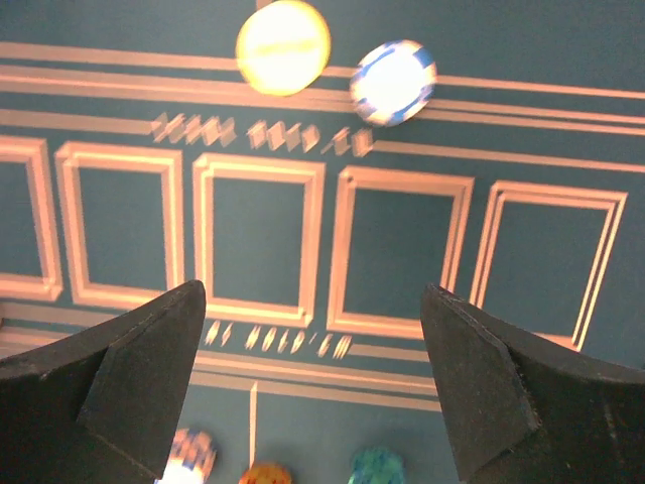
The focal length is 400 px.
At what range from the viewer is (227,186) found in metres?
0.253

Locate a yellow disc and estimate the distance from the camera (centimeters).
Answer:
[284,46], 22.4 centimeters

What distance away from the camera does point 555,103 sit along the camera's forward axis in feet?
0.733

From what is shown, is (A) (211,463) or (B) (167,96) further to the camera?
(A) (211,463)

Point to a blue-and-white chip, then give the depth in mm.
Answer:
(392, 82), 212 mm

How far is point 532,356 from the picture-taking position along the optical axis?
0.079 metres

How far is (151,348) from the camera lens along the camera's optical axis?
102 mm

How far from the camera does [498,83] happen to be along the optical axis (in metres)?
0.223

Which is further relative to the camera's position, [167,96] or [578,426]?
[167,96]

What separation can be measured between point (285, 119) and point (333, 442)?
23.8 cm

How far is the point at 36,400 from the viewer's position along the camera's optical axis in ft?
0.198

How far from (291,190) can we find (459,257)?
115 mm

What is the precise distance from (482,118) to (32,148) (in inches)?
11.15

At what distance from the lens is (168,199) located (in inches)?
10.18

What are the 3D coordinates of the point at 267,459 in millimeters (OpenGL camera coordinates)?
(-42, -173, -312)

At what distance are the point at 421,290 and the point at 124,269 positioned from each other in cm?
20.5

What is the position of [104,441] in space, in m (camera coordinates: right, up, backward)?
(-0.044, -0.041, -0.080)

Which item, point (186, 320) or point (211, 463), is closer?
point (186, 320)

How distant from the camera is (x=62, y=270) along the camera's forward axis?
280mm
